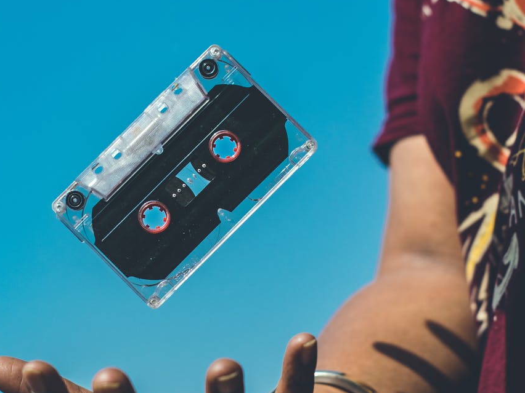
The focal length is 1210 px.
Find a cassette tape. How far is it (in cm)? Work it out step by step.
Location: (183, 175)
Edges: (101, 257), (267, 96)
Span in the image = √((267 − 101)² + (257 − 96)²) = 231 px
Real span ≈ 10.2 cm
Depth = focal length × real span / span in the image = 1210 × 10.2 / 231 = 53.4 cm
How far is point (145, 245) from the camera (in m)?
0.523
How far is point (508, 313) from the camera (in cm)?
49.3
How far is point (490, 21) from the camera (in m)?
0.552
